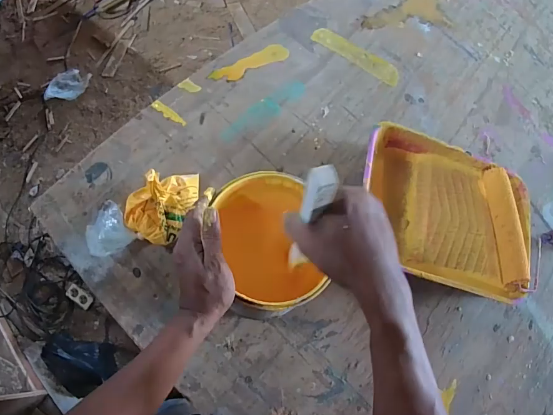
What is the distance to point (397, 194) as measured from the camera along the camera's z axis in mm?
727

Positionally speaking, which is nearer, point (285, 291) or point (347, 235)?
point (347, 235)

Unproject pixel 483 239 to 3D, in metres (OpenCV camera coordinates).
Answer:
(0.418, 0.053, 0.690)

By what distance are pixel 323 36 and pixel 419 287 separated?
61.2 cm

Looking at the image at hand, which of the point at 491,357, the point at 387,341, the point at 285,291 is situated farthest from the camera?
the point at 491,357

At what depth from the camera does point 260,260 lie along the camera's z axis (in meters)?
0.586

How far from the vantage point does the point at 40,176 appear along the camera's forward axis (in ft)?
4.824

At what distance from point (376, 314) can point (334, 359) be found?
34.1cm

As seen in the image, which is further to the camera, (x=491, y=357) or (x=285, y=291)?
(x=491, y=357)

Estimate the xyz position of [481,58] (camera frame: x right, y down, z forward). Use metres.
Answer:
(0.598, -0.431, 0.934)

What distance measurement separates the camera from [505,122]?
33.67 inches

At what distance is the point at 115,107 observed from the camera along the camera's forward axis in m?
1.616

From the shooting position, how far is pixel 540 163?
83.0 centimetres

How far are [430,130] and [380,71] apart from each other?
18.0 cm

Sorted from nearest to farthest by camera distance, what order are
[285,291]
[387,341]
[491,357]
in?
1. [387,341]
2. [285,291]
3. [491,357]

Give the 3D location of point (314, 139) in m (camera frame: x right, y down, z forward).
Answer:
(0.077, -0.136, 0.761)

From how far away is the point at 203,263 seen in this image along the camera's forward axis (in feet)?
1.407

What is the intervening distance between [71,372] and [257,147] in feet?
3.536

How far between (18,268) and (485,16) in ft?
6.517

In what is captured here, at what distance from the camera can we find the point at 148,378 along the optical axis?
1.250 feet

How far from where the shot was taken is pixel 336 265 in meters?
0.342

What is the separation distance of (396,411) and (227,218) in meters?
0.387
